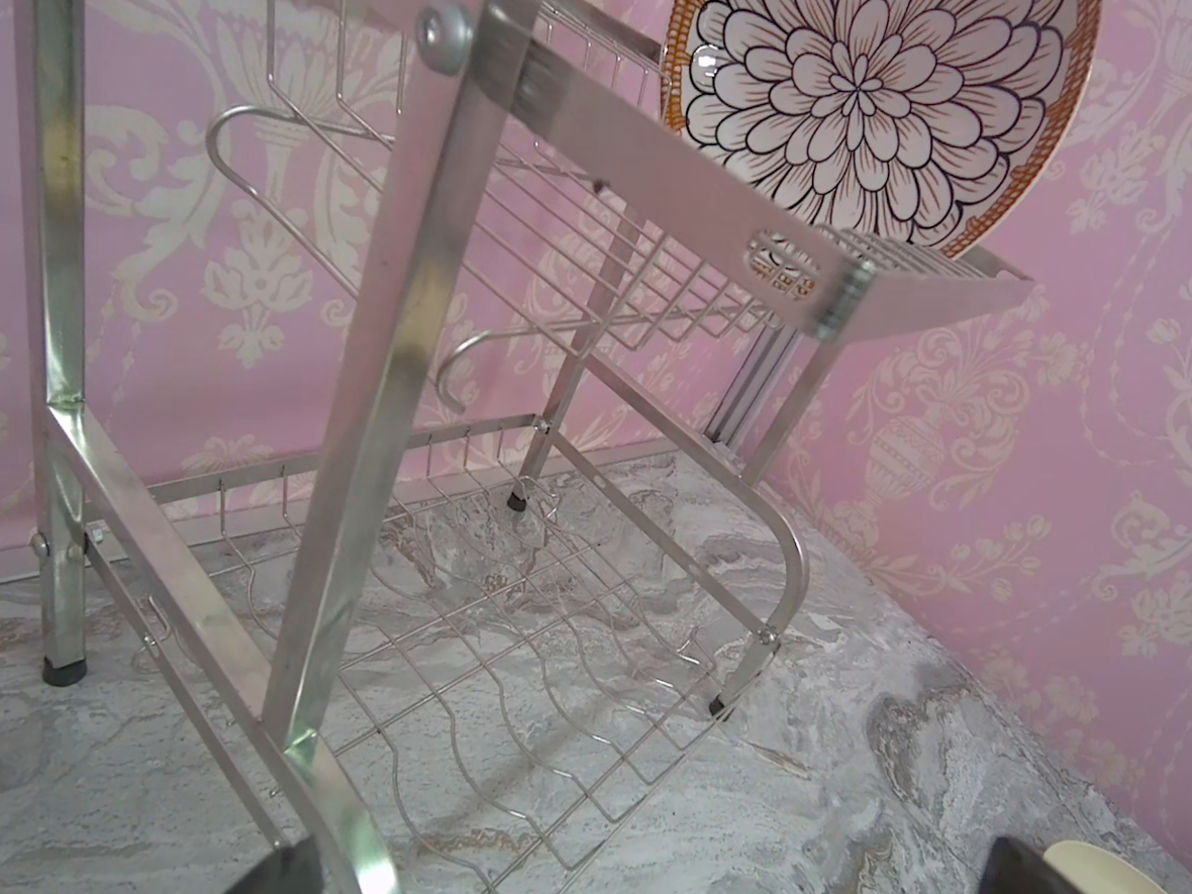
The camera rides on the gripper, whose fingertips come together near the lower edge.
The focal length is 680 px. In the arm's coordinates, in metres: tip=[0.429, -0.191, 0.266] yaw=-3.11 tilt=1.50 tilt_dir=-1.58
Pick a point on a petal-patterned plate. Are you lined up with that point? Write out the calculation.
Petal-patterned plate: at (872, 71)
Where the gripper would land if it went straight down: below the image
Gap right in the image ≈ 0.073 m
Gap up in the image ≈ 0.337 m
Image right, in the arm's axes = (cos(yaw), sin(yaw)) = (cos(-3.11), sin(-3.11)) = (-1.000, -0.032)
Image up, in the arm's axes = (-sin(yaw), cos(yaw)) = (0.032, -1.000)
Move = gap right * image right + gap up * image up = 0.073 * (-1.000, -0.032) + 0.337 * (0.032, -1.000) = (-0.062, -0.339) m
Target = tip + move = (0.429, -0.191) + (-0.062, -0.339) = (0.367, -0.530) m
Length of the move = sqrt((-0.062)^2 + (-0.339)^2) = 0.345 m
Lined up (within 0.02 m)? 0.345 >= 0.02, so no
